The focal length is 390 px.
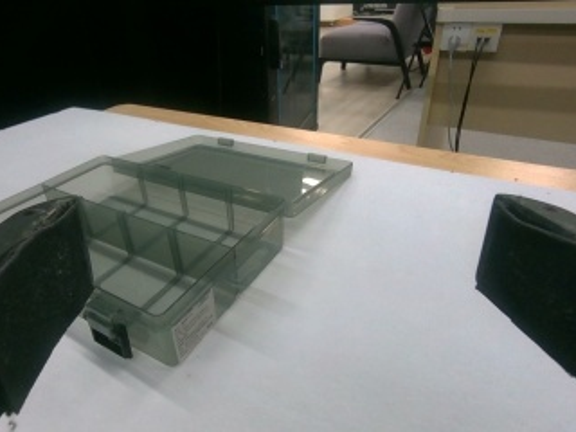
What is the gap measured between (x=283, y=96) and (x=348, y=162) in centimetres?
151.2

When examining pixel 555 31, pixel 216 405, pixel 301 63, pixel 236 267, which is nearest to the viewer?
pixel 216 405

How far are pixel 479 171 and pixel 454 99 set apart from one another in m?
1.151

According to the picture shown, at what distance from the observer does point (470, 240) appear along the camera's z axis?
0.297 metres

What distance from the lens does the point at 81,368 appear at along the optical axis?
0.204 meters

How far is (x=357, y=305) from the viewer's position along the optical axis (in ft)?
0.803

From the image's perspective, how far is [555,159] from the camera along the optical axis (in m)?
1.347

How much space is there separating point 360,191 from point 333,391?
0.688 ft

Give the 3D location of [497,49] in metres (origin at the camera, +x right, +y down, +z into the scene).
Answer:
(0.668, -0.533, 1.307)

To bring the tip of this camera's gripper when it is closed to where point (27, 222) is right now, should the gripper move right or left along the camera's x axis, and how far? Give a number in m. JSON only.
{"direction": "left", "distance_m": 0.047}

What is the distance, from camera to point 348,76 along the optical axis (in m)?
3.830

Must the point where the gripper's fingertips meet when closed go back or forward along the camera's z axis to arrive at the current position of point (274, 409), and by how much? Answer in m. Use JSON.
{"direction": "forward", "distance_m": 0.074}

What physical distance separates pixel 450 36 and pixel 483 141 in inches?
14.87

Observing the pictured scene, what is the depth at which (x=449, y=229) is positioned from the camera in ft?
1.016

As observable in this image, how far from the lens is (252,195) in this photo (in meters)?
0.291

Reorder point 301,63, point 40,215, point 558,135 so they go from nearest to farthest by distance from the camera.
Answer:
1. point 40,215
2. point 558,135
3. point 301,63

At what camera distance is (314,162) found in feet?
1.353

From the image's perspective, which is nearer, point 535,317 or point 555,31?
point 535,317

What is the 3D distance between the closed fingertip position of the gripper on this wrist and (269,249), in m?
0.160

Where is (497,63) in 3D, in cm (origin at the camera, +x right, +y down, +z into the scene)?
(67.8, -49.5, 132.7)

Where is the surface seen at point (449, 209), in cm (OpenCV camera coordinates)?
(13.2, -0.5, 33.5)

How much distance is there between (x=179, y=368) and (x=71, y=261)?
0.497ft

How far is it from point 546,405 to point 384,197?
204 millimetres

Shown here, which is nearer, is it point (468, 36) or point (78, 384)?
point (78, 384)

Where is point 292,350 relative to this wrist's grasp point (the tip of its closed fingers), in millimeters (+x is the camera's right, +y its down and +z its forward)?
(3, 66, 104)

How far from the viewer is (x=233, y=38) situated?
1394 mm

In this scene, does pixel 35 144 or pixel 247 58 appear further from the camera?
pixel 247 58
